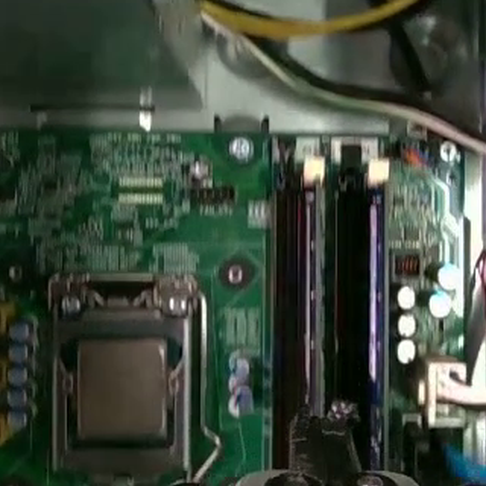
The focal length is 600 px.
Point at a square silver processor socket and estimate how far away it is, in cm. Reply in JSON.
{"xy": [122, 372], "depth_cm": 20.0}
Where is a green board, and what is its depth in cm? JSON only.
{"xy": [47, 204], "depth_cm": 20.7}
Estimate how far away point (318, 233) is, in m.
0.206
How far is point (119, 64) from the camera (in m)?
0.153
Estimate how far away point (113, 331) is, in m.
0.201
